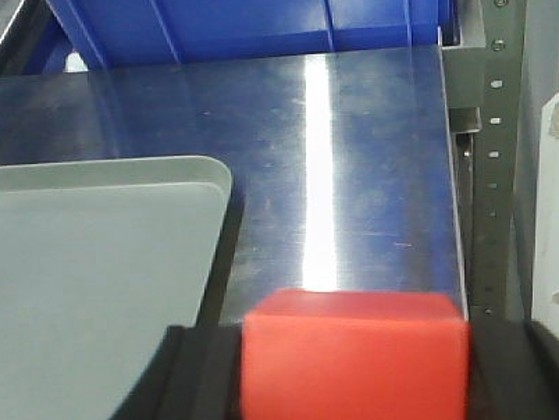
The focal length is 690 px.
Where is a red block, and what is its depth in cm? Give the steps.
Pixel: (353, 377)
Edges: (241, 414), (464, 419)
Apparent span = √((464 − 241)² + (419 − 414)²) = 223 px
Real span ≈ 3.1 cm
Depth = focal length × real span / apparent span = 690 × 3.1 / 223 = 9.6 cm
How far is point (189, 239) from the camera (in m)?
0.428
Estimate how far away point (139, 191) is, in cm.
47.1
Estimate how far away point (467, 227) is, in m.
0.898
